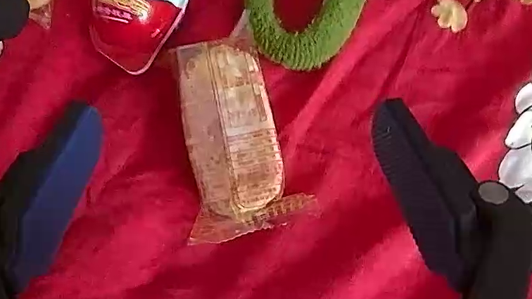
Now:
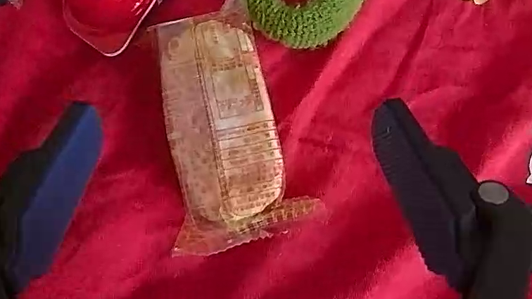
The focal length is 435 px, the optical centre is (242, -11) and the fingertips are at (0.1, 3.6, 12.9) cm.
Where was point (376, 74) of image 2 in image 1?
[362, 93]
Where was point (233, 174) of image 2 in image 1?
[241, 173]
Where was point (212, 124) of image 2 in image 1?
[223, 132]
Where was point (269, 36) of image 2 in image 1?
[272, 59]
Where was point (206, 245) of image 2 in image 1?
[217, 235]
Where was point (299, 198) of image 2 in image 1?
[296, 195]
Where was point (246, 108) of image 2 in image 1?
[252, 118]
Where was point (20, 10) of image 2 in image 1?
[49, 33]
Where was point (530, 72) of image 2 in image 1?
[499, 91]
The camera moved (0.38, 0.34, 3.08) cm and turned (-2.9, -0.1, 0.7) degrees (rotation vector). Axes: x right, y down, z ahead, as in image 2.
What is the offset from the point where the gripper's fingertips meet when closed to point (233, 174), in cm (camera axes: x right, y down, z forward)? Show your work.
Match in image 1: (241, 173)
Lens distortion: significant, but it mostly cancels in the depth
With the camera's turn undone = (241, 173) rotated by (2.9, 0.1, -0.7) degrees = (244, 148)
Shift in y = 148 − 174 = -26 px
Pixels from centre = 148 − (-11) = 159 px
Depth = (focal length × move down − pixels from centre × move ahead) / shift = (435 × 0.34 − 159 × 3.08) / (-26) = (147.9 − 489.72) / (-26) = -341.82 / (-26) = 13.1 cm
Right of the camera ≈ -0.3 cm
Down from the camera ≈ 6.0 cm
Offset = (right, down, depth) − fingertips = (-0.3, 6.0, 13.1) − (0.1, 3.6, 12.9) = (-0.4, 2.4, 0.2) cm
Would closing now pinch that exact spot? no
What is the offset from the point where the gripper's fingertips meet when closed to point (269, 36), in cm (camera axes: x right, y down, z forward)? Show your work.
Match in image 1: (272, 59)
Lens distortion: small
With the camera's turn undone = (272, 59) rotated by (2.9, 0.1, -0.7) degrees = (273, 36)
Shift in x = 273 − 269 = 4 px, too small to triangulate
Depth ≈ 18.0 cm
Right of the camera = (x − centre x) × depth / focal length = (269 − 242) × 18.0 / 435 = 1.1 cm
Down from the camera = (y − centre y) × depth / focal length = (36 − (-11)) × 18.0 / 435 = 1.9 cm
Offset = (right, down, depth) − fingertips = (1.1, 1.9, 18.0) − (0.1, 3.6, 12.9) = (1.0, -1.7, 5.1) cm
Would closing now pinch that exact spot? no
